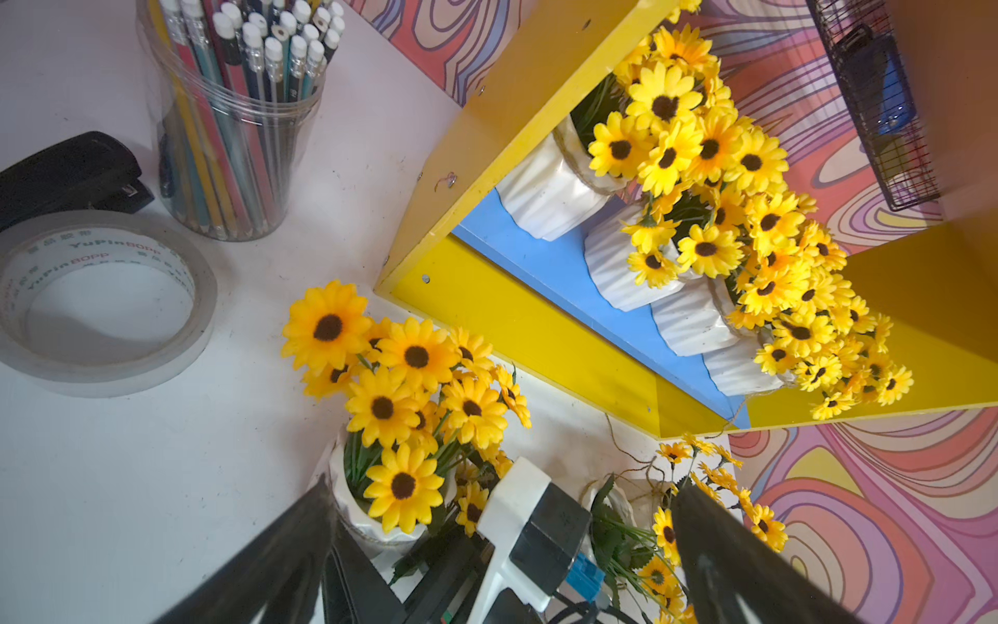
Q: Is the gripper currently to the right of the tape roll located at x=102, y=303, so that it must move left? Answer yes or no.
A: yes
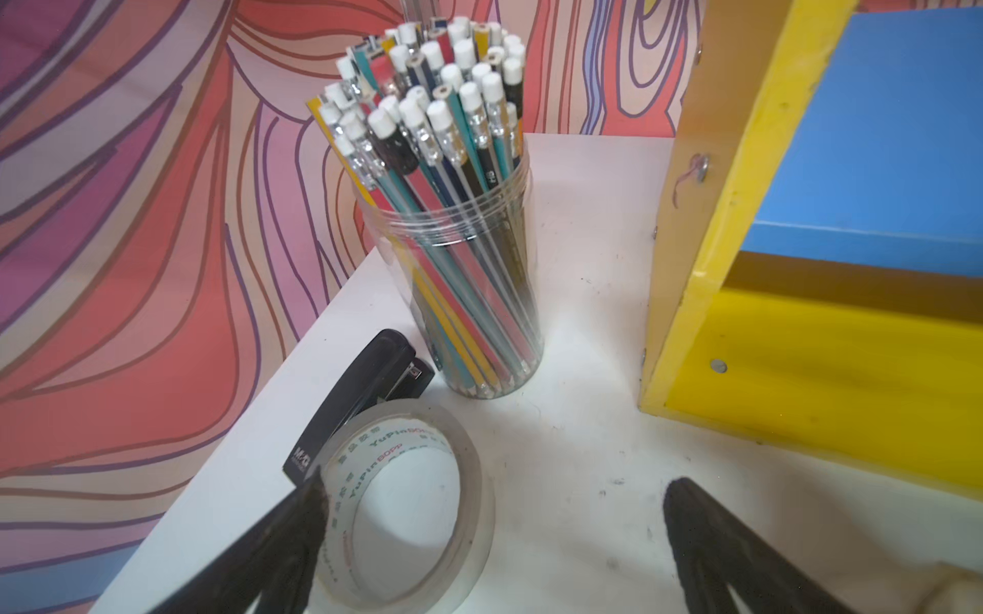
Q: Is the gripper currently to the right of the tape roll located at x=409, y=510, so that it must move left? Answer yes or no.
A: yes
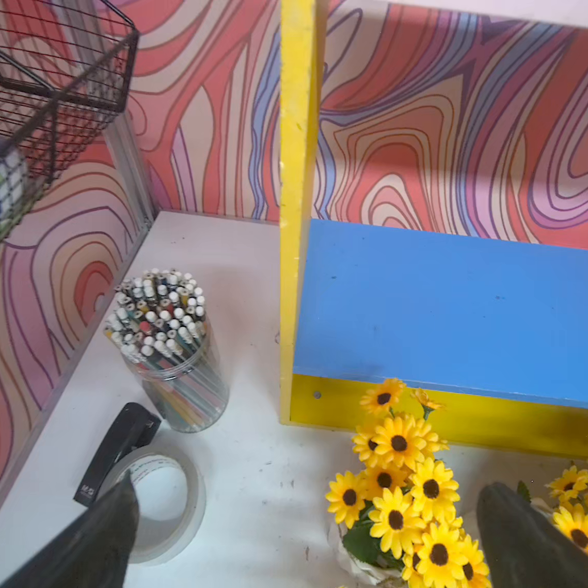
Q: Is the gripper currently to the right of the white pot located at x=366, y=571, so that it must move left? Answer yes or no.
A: no
